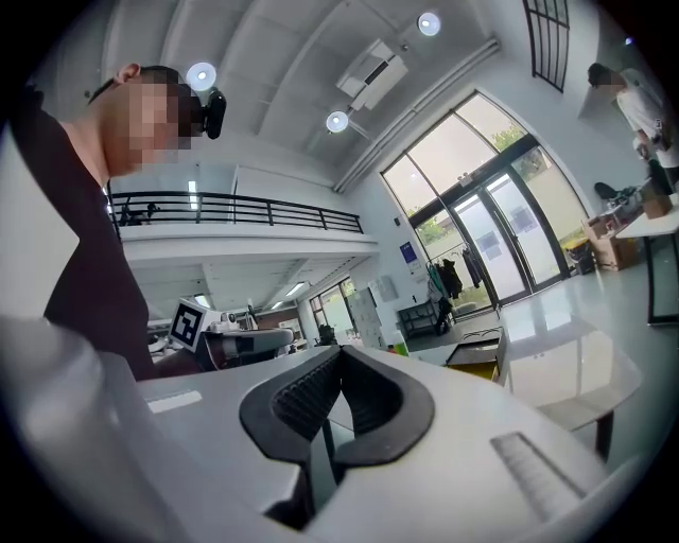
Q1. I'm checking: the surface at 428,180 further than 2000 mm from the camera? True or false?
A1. true

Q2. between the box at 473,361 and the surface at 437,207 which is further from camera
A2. the surface at 437,207

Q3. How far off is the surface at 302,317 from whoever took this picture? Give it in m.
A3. 6.817 m

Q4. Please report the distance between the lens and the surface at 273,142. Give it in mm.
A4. 3859 mm

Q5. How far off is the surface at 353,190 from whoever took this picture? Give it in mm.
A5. 4919 mm

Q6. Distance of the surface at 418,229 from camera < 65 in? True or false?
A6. false

